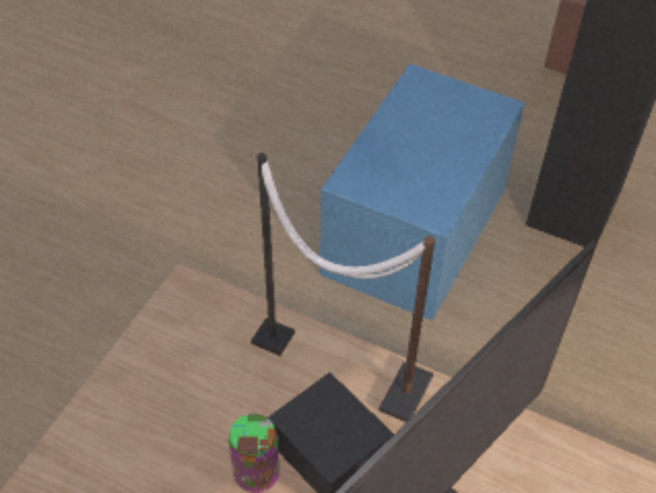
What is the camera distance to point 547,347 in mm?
1205

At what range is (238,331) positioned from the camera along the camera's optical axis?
1558mm

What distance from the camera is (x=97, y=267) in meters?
2.720

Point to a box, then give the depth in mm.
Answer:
(326, 434), 1349 mm

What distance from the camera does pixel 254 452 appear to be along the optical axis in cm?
127.8

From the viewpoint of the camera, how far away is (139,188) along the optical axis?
2918 millimetres

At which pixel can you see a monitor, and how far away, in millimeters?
(417, 483), 1085 millimeters

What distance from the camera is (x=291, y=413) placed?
4.497ft

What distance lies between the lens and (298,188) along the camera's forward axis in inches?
115.26

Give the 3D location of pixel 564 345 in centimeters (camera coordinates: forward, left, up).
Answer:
(256.5, -64.1, -26.8)

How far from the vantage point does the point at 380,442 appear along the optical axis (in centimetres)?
134.1
